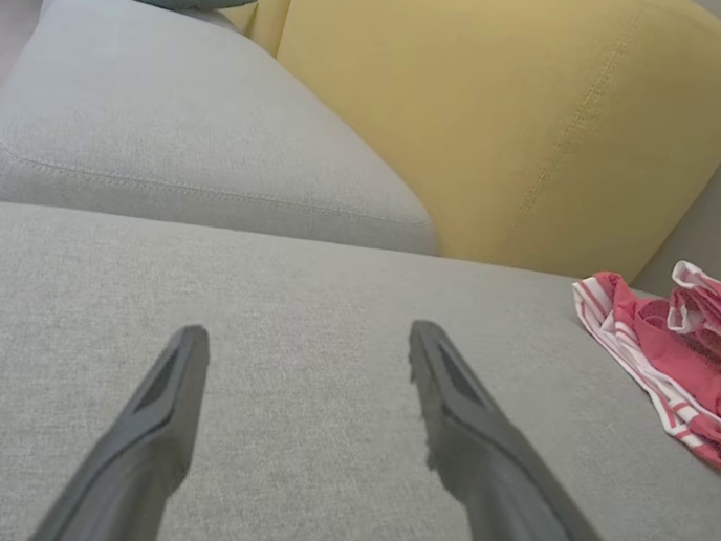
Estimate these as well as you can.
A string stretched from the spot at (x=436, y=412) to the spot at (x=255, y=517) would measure 0.128 m.
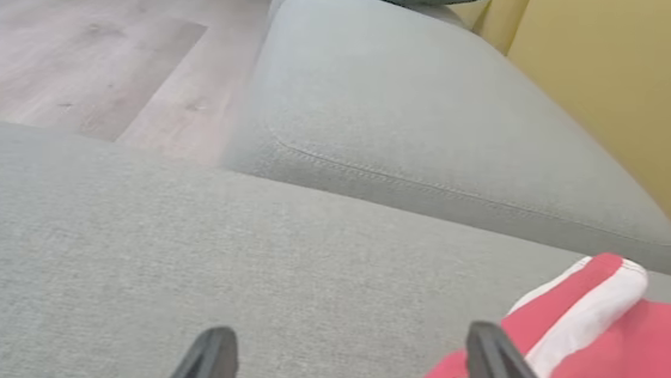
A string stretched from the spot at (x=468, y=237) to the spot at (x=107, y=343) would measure 0.285 m.
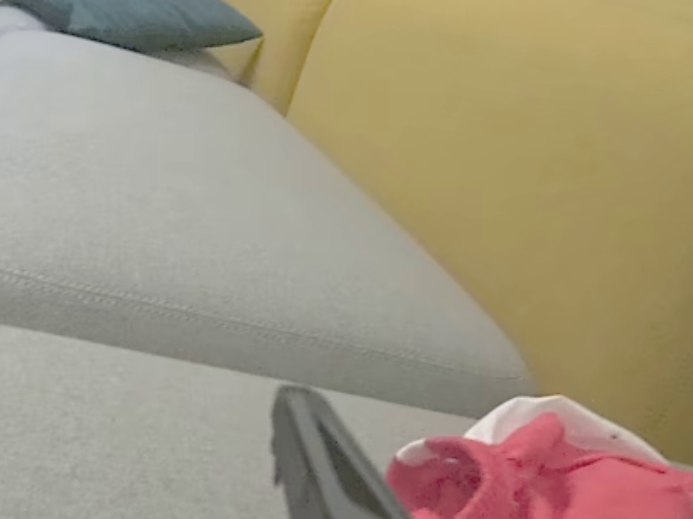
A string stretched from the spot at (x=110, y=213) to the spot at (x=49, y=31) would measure 0.960 m.
